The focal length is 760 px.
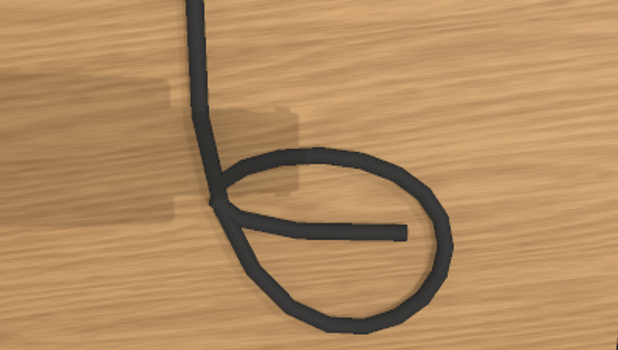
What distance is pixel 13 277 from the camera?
0.310 meters

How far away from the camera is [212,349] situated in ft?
1.040

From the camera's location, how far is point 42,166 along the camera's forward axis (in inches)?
11.67

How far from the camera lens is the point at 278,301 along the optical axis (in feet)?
0.995

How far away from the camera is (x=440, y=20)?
0.914 ft
